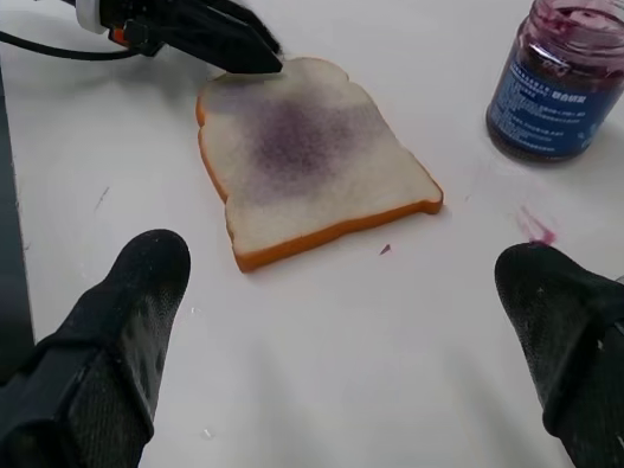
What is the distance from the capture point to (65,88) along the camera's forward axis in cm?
29.8

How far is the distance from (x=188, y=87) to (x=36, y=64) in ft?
0.379

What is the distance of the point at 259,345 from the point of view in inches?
7.94

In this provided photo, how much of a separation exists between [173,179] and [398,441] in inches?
6.79

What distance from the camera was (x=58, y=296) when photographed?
8.49 inches

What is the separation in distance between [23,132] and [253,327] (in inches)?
7.77

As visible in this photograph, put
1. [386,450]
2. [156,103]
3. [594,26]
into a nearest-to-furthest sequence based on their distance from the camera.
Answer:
[386,450], [594,26], [156,103]

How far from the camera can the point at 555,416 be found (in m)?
0.081

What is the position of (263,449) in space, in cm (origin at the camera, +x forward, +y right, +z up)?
(17.8, -1.9, -8.2)

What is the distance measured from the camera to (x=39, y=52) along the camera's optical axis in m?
0.321

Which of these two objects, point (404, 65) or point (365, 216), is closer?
point (365, 216)

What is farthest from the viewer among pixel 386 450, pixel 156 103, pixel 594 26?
pixel 156 103

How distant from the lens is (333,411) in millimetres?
186

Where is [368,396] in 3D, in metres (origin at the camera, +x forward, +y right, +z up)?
(0.189, 0.023, -0.065)

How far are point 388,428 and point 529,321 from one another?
10.8 cm

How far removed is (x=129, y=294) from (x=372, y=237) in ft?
0.553

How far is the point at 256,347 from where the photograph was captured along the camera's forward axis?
0.659 feet

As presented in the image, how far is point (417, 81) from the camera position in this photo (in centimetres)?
30.1

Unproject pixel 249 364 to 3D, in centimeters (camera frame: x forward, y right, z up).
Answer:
(19.7, -2.6, -5.5)

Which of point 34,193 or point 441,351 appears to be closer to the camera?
point 441,351

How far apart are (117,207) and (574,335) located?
0.225 metres

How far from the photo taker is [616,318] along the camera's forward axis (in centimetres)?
7.1
